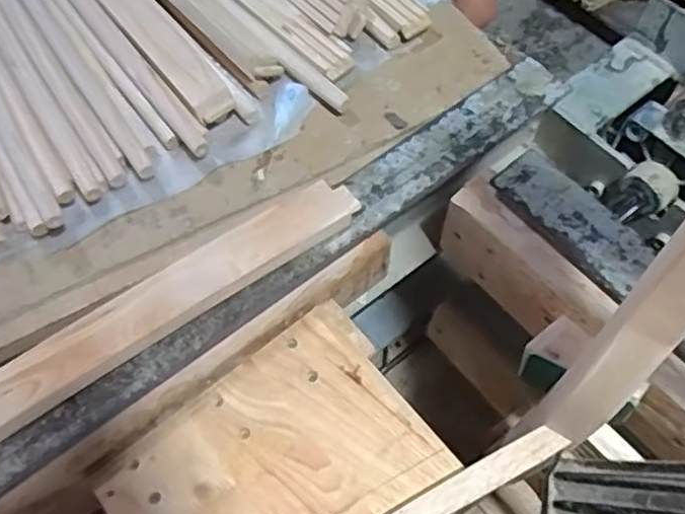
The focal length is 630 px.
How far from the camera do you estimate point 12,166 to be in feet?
2.08

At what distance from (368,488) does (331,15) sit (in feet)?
1.64

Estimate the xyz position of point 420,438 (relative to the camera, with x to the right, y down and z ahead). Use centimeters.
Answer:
(6.1, 14.5, 51.2)

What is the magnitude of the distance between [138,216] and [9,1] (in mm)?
344

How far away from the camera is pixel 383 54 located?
2.398ft

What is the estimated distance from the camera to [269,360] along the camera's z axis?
545mm

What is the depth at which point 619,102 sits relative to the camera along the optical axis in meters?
0.78

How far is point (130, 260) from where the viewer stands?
625mm

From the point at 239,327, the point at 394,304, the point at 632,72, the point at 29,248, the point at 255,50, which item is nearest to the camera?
the point at 239,327

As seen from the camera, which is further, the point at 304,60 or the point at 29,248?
the point at 304,60

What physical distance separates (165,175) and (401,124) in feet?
0.86

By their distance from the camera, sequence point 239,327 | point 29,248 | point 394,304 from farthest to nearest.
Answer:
point 394,304
point 29,248
point 239,327

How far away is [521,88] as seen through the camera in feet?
2.09

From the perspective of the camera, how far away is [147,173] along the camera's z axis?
643 mm

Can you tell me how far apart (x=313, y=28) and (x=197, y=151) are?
212 mm

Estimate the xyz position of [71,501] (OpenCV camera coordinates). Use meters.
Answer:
(-0.220, 0.198, 0.507)

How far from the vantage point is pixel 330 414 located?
0.52 metres

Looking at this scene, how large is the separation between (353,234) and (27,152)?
355 mm

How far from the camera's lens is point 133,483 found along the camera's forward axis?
50.1 centimetres

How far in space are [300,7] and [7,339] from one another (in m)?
0.48

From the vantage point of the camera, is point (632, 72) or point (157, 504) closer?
point (157, 504)

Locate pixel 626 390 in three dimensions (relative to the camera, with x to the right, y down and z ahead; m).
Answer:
(0.182, 0.086, 0.418)
